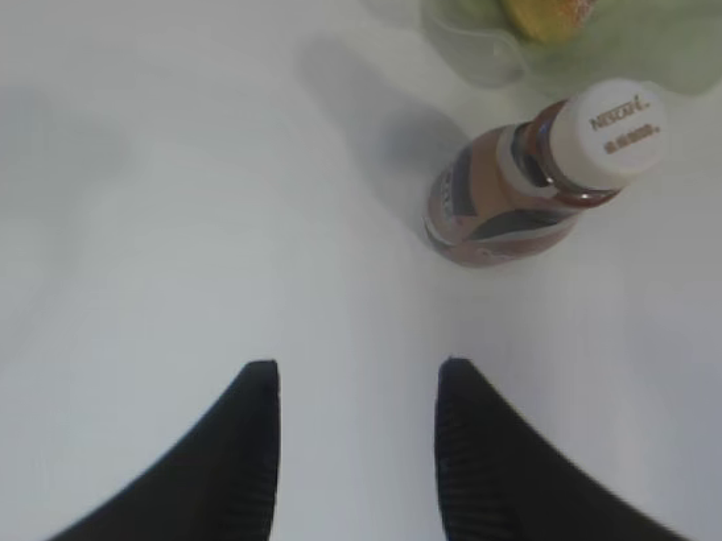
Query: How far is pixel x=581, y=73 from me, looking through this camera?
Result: Around 37.4 centimeters.
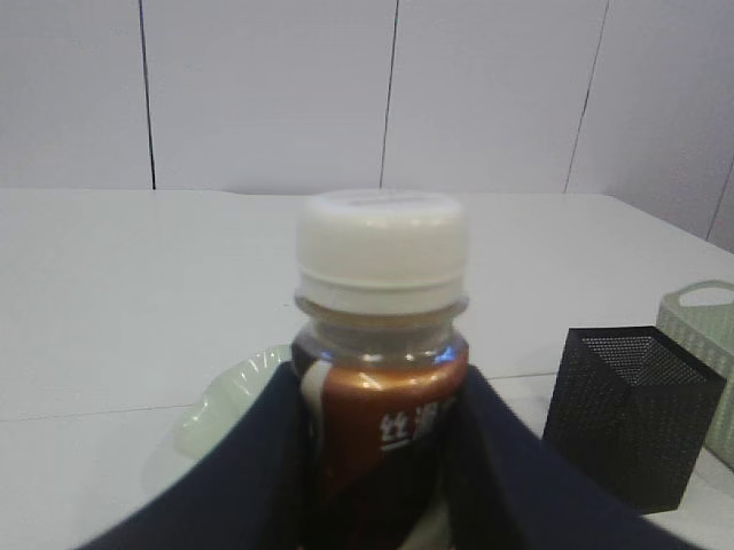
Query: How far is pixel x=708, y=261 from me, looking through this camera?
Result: Around 86.5 centimeters.
